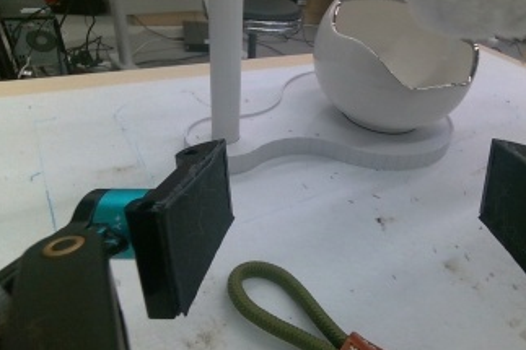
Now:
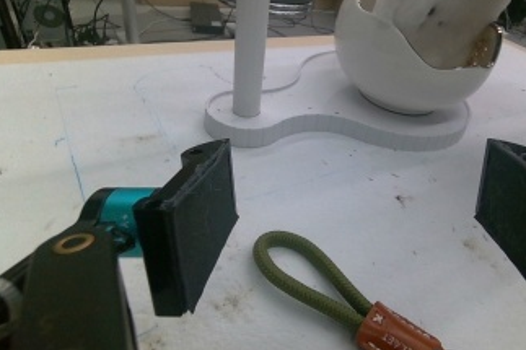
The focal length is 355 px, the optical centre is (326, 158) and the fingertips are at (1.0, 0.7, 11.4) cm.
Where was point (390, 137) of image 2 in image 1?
[371, 157]
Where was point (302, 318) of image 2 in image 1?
out of view
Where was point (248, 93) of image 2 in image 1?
[226, 119]
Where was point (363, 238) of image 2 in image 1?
[342, 264]
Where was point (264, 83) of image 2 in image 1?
[244, 107]
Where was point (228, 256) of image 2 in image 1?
[203, 290]
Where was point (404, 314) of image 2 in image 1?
[381, 345]
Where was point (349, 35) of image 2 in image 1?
[326, 56]
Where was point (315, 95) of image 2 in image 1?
[296, 117]
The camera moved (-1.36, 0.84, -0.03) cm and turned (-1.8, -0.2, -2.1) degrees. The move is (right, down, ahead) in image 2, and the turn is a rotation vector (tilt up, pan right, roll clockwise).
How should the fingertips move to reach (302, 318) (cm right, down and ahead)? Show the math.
Same point in image 1: out of view, so can't triangulate
Depth: about 16.0 cm
Right of the camera = (x - centre x) * depth / focal length = (302 - 326) * 16.0 / 355 = -1.1 cm
Down from the camera = (y - centre y) * depth / focal length = (318 - 158) * 16.0 / 355 = 7.2 cm
Offset = (right, down, depth) - fingertips = (-1.1, 7.2, 16.0) - (1.0, 0.7, 11.4) = (-2.1, 6.5, 4.6) cm
Between the fingers? no
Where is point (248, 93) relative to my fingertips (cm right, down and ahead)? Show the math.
Same point in image 1: (226, 119)
Lens distortion: small
Corrected for the turn = (226, 119) rotated by (1.8, 0.2, 2.1) degrees = (229, 104)
Parallax in x = 229 - 248 = -19 px
Pixels from centre = 229 - 326 = -97 px
Depth = (focal length * move right - pixels from centre * move ahead) / parallax = (355 * (-1.36) - (-97) * (-0.03)) / (-19) = (-482.8 - 2.91) / (-19) = -485.71 / (-19) = 25.6 cm
Right of the camera = (x - centre x) * depth / focal length = (248 - 326) * 25.6 / 355 = -5.6 cm
Down from the camera = (y - centre y) * depth / focal length = (93 - 158) * 25.6 / 355 = -4.7 cm
Offset = (right, down, depth) - fingertips = (-5.6, -4.7, 25.6) - (1.0, 0.7, 11.4) = (-6.6, -5.4, 14.2) cm
Between the fingers? no
